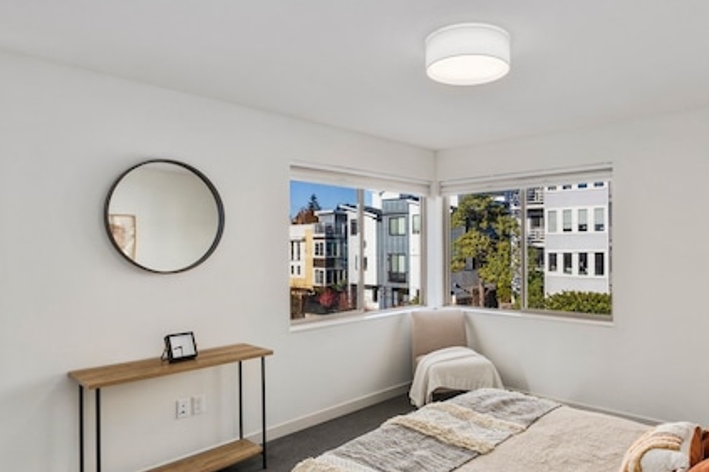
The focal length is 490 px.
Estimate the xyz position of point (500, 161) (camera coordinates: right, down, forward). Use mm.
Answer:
(1389, -704, 4545)

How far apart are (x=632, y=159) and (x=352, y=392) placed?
9.91 feet

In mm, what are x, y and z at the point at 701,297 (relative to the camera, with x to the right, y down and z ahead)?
(2522, 445, 3311)

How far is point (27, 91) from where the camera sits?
2.81 meters

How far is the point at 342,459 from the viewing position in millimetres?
2164

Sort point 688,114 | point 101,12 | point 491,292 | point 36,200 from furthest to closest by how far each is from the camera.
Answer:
point 491,292 > point 688,114 > point 36,200 > point 101,12

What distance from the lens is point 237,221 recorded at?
11.9 feet

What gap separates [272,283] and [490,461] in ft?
7.17

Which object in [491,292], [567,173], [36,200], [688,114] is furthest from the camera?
[491,292]

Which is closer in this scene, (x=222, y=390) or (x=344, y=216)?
(x=222, y=390)

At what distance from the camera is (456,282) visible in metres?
5.13

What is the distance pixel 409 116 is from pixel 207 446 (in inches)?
107

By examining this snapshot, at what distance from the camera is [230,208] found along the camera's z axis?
3587mm

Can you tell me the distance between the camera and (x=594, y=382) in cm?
387

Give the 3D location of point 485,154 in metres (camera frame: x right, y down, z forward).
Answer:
(1.28, -0.79, 4.68)

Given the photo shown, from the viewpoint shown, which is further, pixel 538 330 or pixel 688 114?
pixel 538 330

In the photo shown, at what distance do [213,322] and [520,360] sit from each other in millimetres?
2677

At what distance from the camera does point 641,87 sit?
9.61 feet

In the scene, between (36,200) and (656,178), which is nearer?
(36,200)

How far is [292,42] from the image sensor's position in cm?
247

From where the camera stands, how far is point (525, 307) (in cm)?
451

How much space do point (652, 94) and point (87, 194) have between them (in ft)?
11.5

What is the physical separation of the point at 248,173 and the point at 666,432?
298 centimetres
